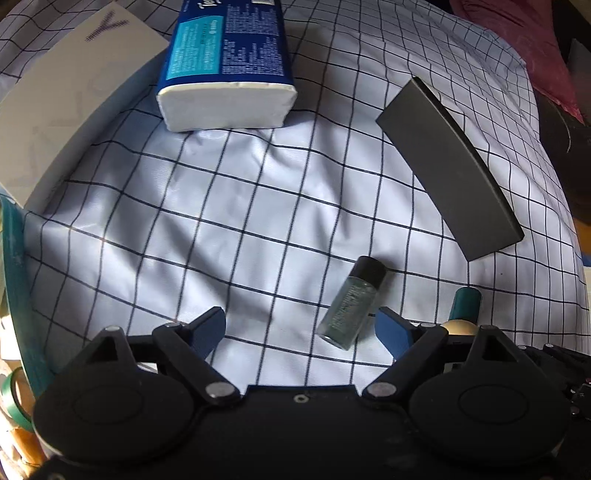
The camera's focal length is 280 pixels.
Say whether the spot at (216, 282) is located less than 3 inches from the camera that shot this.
no
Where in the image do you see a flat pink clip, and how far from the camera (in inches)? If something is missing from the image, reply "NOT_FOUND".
NOT_FOUND
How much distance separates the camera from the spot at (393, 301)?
approx. 8.4 inches
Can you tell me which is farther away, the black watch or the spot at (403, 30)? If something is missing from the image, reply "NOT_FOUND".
NOT_FOUND
